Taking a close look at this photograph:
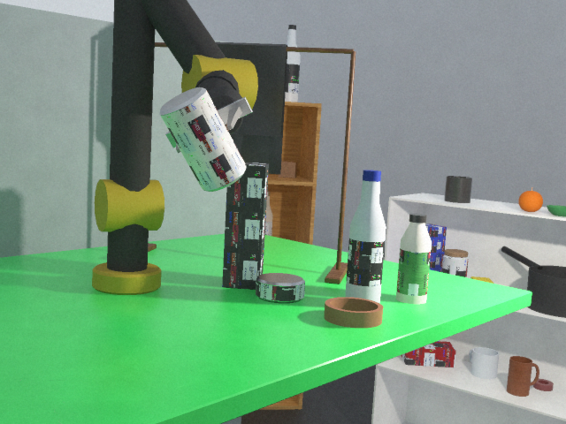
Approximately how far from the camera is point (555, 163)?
4.362 metres

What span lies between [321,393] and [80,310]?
1920 mm

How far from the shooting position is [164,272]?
131.8cm

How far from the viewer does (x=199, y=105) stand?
0.830 meters

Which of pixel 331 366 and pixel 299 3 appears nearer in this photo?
pixel 331 366

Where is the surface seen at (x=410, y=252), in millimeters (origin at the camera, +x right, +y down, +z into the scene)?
(222, 70, 1179)

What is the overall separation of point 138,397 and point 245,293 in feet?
1.559

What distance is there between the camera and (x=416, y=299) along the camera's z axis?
3.895 ft

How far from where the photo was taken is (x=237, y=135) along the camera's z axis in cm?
140.4

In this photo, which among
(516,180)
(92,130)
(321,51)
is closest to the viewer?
(321,51)

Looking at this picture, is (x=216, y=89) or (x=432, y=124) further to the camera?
(x=432, y=124)

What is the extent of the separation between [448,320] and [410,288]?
105 mm

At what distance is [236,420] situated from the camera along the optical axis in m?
1.941

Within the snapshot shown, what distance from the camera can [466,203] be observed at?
2.174 meters

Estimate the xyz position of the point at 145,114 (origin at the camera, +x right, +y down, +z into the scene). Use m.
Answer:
(-0.229, -0.163, 1.130)

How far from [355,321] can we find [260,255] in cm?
25.6

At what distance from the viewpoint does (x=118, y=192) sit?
3.683 feet

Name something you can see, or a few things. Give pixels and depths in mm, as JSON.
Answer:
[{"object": "box", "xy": [245, 228], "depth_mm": 1209}]
